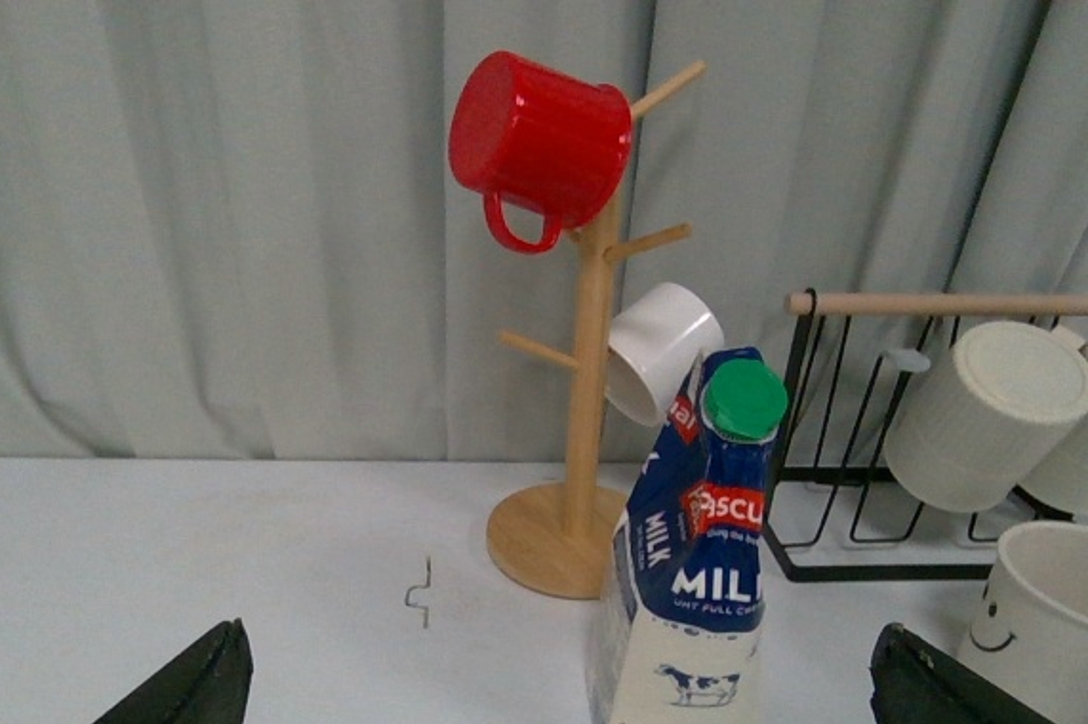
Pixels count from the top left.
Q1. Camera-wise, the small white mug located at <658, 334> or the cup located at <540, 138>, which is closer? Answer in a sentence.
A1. Weighing the small white mug located at <658, 334> against the cup located at <540, 138> for camera distance, the nearer is the cup.

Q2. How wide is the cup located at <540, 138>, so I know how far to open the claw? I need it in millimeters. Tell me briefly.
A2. Measured across, the cup located at <540, 138> comes to 88mm.

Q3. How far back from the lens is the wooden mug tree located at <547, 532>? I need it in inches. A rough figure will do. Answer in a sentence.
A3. Measured from the camera, the wooden mug tree located at <547, 532> is 21in away.

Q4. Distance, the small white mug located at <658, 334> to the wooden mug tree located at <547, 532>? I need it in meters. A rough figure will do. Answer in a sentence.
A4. distance from the small white mug located at <658, 334> to the wooden mug tree located at <547, 532> is roughly 0.16m

